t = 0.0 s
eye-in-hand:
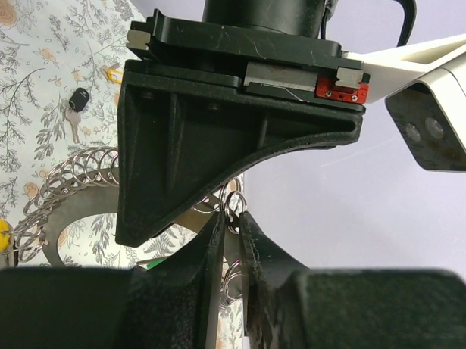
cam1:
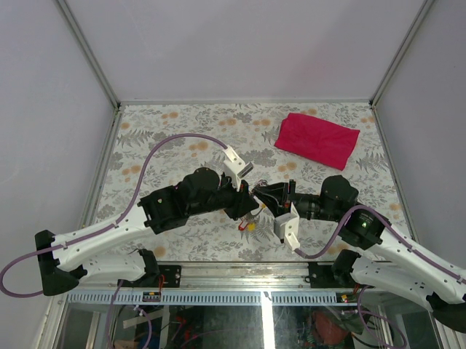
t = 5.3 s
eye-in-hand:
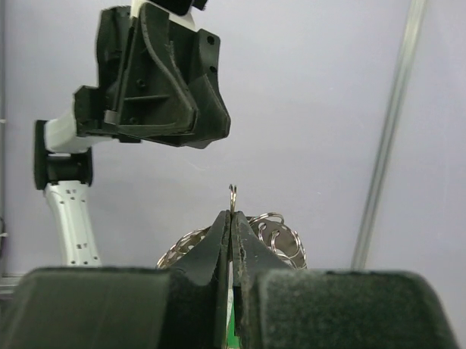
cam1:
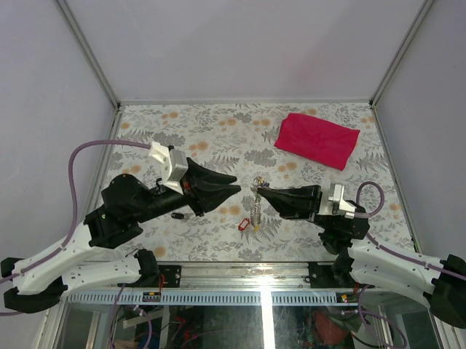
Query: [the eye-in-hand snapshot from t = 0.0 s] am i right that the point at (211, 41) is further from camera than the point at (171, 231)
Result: No.
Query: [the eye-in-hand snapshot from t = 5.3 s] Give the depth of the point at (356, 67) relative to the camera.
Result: 0.849 m.
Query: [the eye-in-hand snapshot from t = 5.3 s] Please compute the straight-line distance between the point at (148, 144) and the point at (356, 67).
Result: 0.619 m.
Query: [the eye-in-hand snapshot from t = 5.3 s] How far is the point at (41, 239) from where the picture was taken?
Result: 0.723 m.
